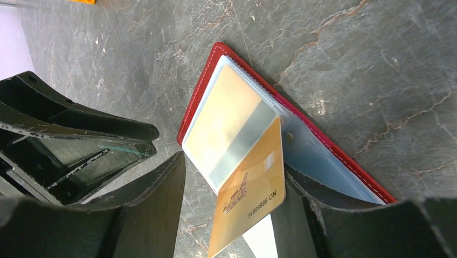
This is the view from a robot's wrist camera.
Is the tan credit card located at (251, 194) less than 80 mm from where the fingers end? Yes.
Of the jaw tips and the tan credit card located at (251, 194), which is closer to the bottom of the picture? The tan credit card located at (251, 194) is nearer the bottom of the picture than the jaw tips.
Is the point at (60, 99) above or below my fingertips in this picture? The point at (60, 99) appears above the fingertips in the picture.
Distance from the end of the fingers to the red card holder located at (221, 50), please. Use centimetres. Looks like 7.5 cm.
